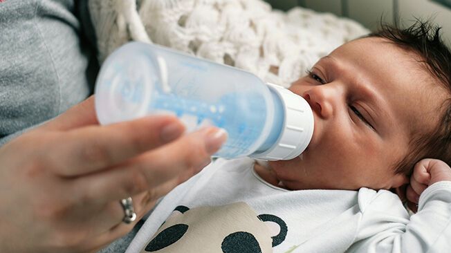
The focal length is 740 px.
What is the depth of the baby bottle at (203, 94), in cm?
34.5
